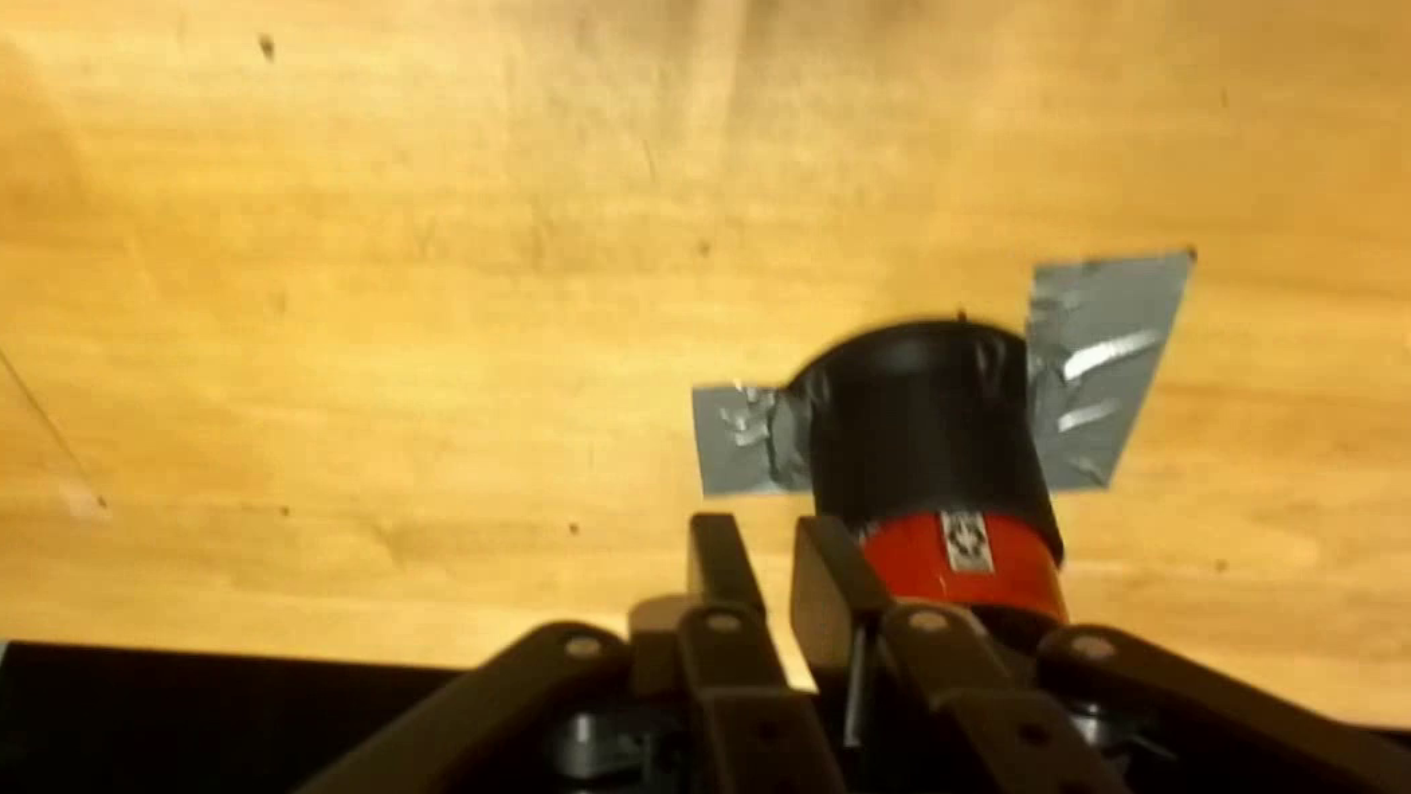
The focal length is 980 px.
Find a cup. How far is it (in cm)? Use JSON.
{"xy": [935, 442], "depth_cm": 33.0}
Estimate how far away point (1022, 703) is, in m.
0.102
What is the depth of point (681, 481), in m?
0.423
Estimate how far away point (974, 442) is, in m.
0.332
